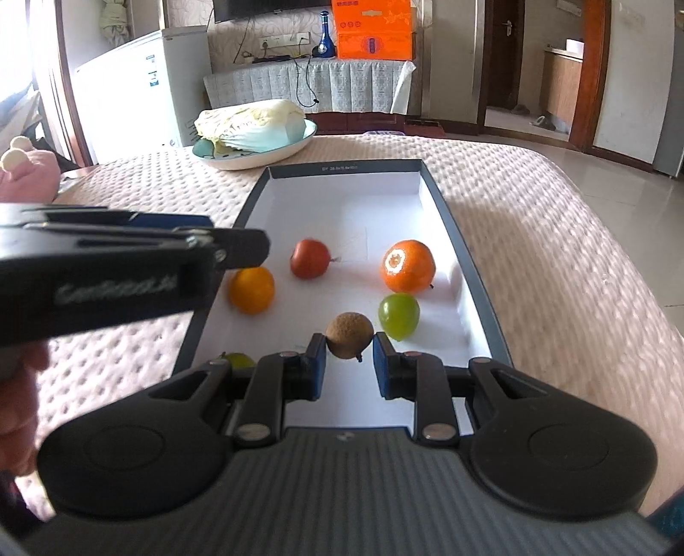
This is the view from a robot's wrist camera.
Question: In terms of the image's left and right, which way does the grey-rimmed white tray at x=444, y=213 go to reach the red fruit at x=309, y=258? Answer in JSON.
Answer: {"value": "left"}

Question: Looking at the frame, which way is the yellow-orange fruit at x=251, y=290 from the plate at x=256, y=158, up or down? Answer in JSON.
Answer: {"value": "down"}

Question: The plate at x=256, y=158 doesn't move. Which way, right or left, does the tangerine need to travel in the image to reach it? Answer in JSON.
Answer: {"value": "left"}

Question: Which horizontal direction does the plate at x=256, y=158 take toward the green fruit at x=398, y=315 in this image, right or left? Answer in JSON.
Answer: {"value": "right"}

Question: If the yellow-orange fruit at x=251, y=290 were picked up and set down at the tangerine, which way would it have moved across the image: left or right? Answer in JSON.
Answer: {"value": "right"}

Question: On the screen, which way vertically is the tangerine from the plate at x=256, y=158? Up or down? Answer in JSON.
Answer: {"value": "down"}

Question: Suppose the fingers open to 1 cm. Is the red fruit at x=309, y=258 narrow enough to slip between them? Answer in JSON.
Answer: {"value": false}

